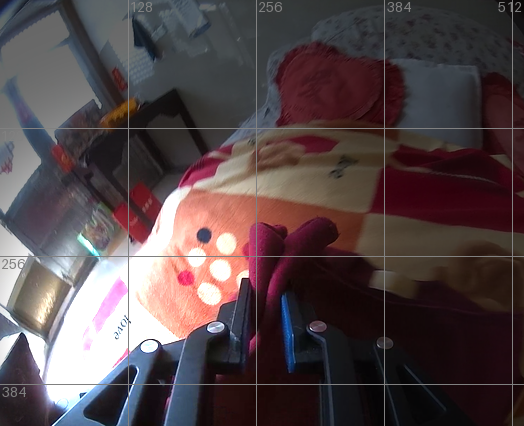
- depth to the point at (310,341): 70mm
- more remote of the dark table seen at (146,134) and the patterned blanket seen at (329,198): The dark table
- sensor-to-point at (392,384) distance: 41mm
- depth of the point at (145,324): 282mm
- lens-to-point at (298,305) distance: 89mm
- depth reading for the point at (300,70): 617mm
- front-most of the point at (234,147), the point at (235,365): The point at (235,365)
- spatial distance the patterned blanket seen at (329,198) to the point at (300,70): 581mm
